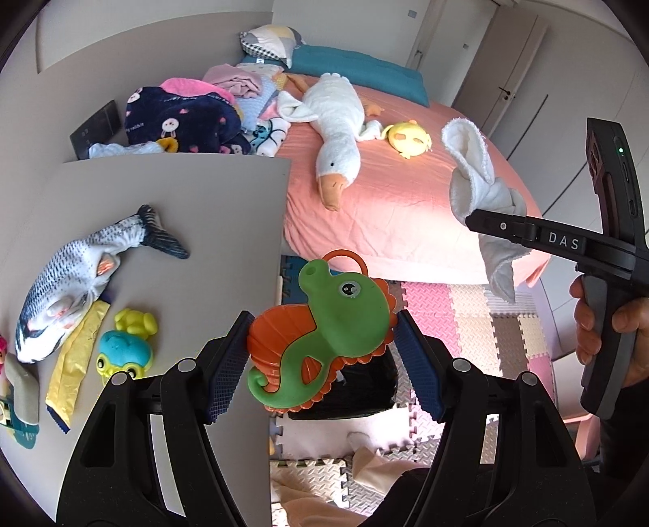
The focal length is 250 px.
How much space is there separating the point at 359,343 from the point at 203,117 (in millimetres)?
543

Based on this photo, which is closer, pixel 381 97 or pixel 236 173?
pixel 236 173

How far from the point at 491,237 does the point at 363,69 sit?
181.7cm

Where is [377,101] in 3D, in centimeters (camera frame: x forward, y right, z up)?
(132.2, 32.1, 98.3)

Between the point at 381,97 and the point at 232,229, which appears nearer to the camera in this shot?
the point at 232,229

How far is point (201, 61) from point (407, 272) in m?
1.346

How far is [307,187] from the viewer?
0.743 meters

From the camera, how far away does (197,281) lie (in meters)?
0.214

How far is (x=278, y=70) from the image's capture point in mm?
1174

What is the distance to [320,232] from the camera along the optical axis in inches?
33.79

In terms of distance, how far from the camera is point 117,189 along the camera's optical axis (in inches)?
9.86

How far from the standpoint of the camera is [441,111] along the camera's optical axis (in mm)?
1606

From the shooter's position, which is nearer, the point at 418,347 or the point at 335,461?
the point at 418,347

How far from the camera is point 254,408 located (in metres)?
0.166

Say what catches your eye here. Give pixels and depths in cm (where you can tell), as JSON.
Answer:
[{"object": "plush fish", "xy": [81, 276]}, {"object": "black bin", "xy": [365, 393], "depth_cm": 80.6}, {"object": "yellow cloth", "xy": [75, 360]}, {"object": "grey table", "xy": [182, 194], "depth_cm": 26.7}, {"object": "white goose plush", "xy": [336, 121], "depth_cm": 81.8}, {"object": "pink bed", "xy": [405, 202], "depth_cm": 82.0}]

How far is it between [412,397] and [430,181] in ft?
2.923

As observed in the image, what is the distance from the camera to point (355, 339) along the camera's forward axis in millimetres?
95

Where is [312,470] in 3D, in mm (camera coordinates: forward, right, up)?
(638, -46, -737)
